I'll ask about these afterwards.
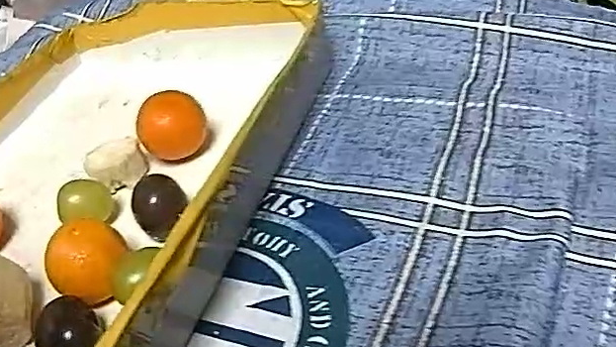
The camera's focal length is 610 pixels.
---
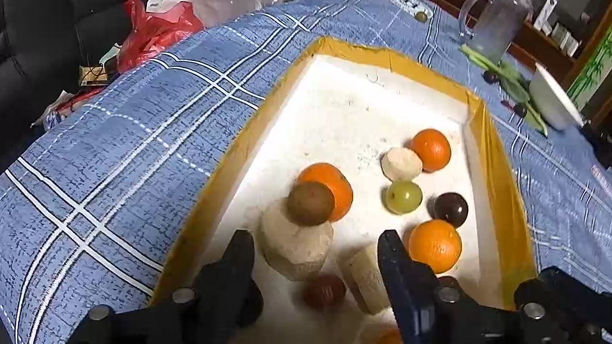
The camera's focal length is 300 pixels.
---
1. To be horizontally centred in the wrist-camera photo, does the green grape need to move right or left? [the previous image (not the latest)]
right
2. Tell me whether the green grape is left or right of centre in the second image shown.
right
